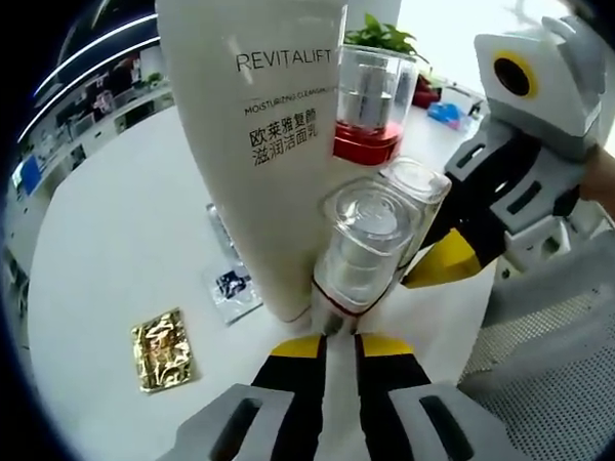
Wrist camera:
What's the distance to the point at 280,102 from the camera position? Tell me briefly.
Somewhere near 45 mm.
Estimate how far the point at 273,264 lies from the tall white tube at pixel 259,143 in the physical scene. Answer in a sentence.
It's about 47 mm.
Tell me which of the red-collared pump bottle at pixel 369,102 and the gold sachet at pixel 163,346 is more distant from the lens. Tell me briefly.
The gold sachet, by depth.
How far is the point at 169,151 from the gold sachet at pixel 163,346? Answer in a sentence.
I'd say 386 mm.
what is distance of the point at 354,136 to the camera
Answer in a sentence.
I'd say 80 mm.
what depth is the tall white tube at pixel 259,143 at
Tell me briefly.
Around 48 mm.
